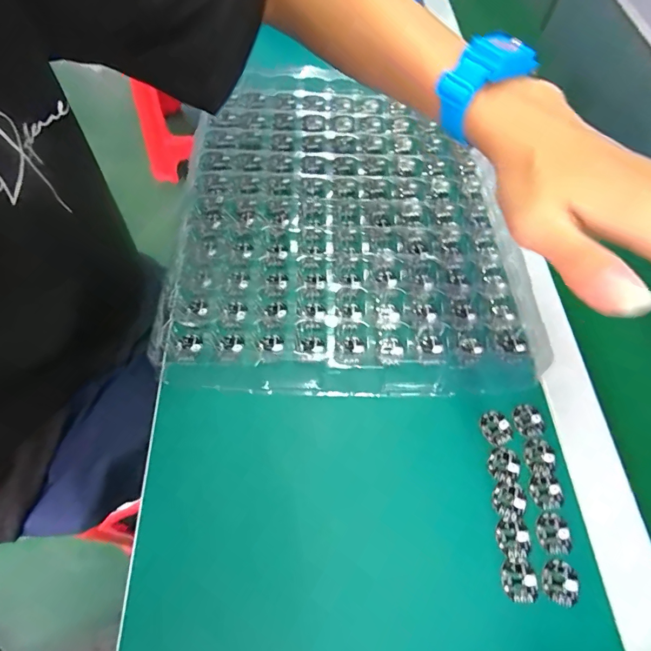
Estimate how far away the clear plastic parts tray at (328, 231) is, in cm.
37.3
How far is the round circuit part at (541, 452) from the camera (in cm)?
28.6
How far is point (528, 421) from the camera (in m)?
0.295
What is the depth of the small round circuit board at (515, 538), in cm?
26.0
